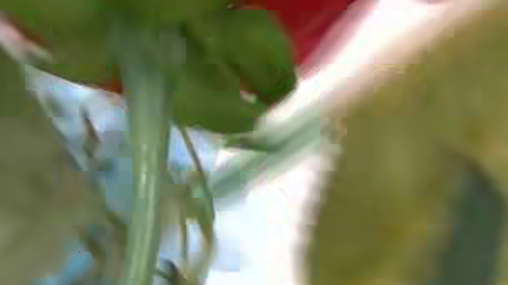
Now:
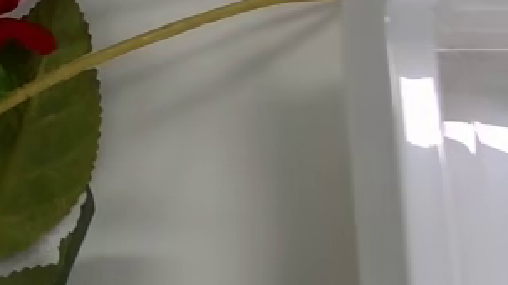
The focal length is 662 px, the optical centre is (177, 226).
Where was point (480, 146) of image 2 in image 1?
out of view
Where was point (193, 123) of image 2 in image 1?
out of view
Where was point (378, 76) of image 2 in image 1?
out of view
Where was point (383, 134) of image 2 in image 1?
out of view
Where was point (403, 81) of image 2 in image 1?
out of view
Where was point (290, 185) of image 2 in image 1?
out of view
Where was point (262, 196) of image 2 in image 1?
out of view
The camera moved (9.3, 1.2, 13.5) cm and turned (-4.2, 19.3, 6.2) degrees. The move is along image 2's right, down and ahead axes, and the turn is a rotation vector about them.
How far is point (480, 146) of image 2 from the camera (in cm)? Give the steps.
Match in image 1: out of view, so can't triangulate
Depth by eye ≈ 18.5 cm
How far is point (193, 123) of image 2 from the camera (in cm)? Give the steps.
Match in image 1: out of view, so can't triangulate
Depth by eye ≈ 18.7 cm
